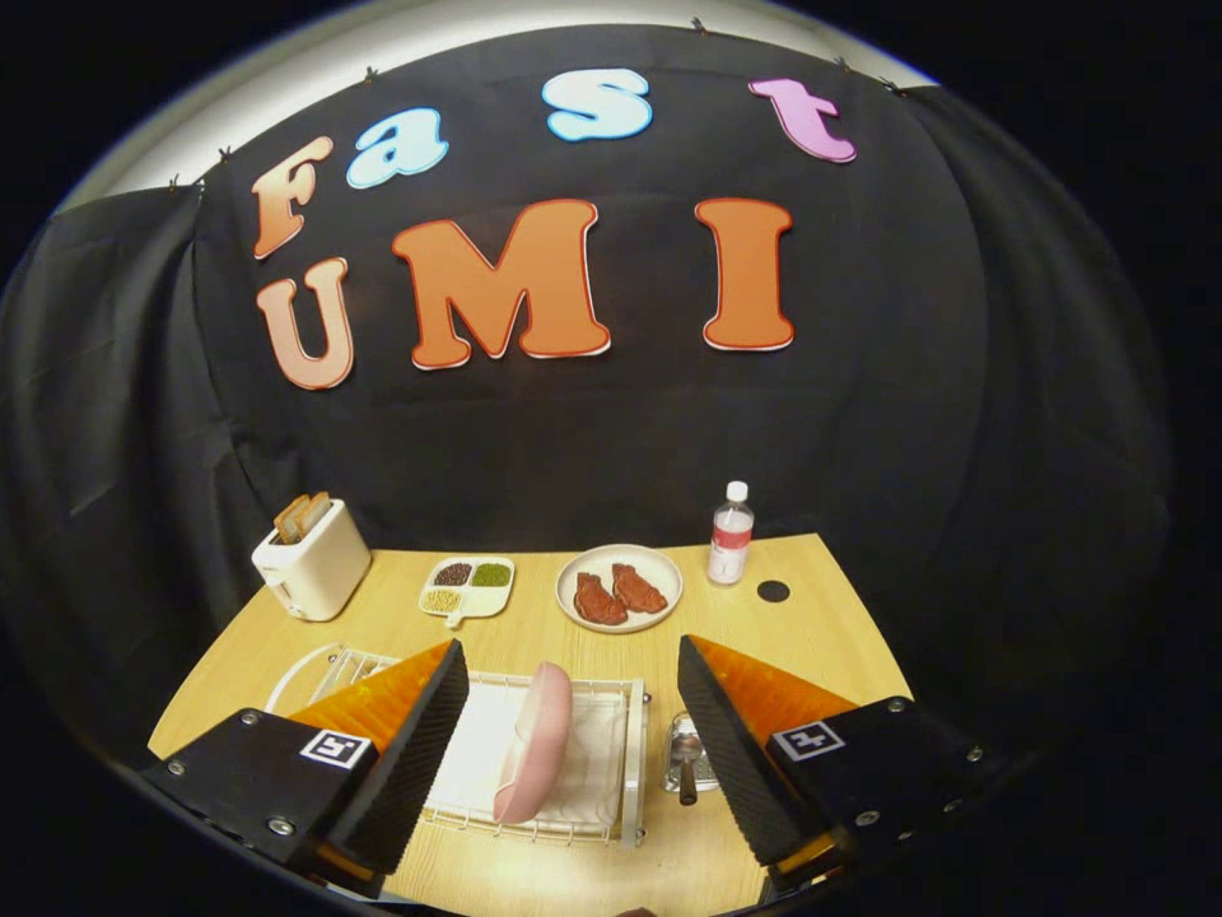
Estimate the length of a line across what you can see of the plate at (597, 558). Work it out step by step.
Actual size ~ 19.4 cm
Edges: (556, 588), (682, 588)
Size in the image = 682 - 556 = 126 px
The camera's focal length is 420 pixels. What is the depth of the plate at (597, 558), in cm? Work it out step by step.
Distance = focal length * actual size / size in the image = 420 * 19.4 / 126 = 64.7 cm
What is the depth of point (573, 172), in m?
0.466
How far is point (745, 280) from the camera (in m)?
0.516
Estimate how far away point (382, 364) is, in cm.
68.8
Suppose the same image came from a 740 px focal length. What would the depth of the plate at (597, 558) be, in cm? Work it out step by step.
Distance = focal length * actual size / size in the image = 740 * 19.4 / 126 = 113.9 cm
